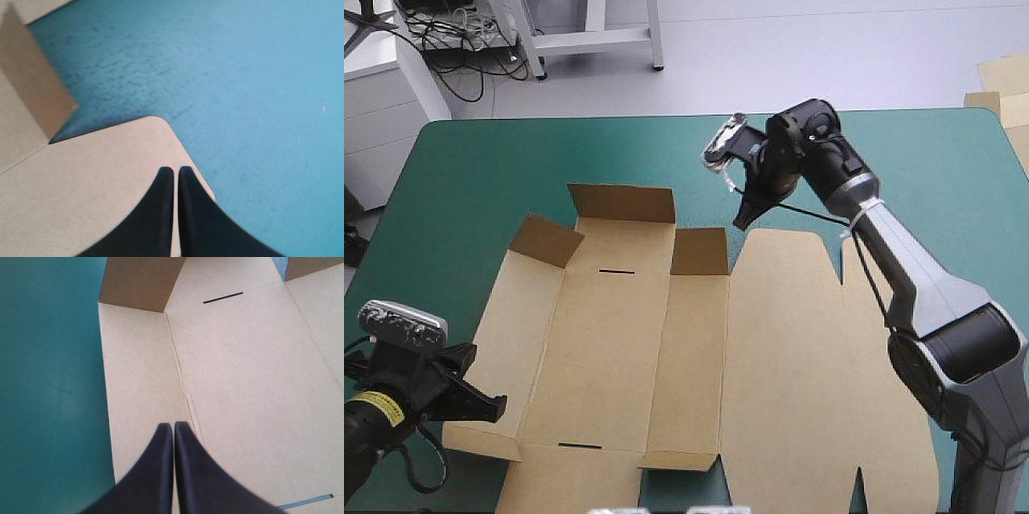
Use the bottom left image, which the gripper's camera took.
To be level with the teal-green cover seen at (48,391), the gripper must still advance 0.239 meters.
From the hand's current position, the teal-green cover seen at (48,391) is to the left.
